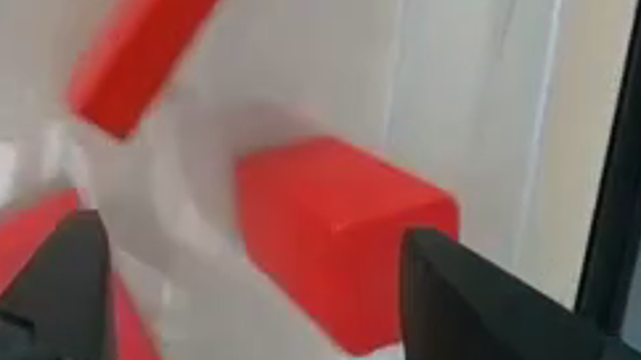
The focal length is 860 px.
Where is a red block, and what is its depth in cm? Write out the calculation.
Position in the image: (332, 205)
Endpoints: (293, 297), (369, 158)
Apparent span = sqrt((369 - 293)^2 + (297 - 158)^2) = 158 px
Physical span ≈ 3.8 cm
Distance = focal length * physical span / apparent span = 860 * 3.8 / 158 = 20.7 cm
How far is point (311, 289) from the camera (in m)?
0.19
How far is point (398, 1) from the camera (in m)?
0.24
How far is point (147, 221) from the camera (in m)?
0.23
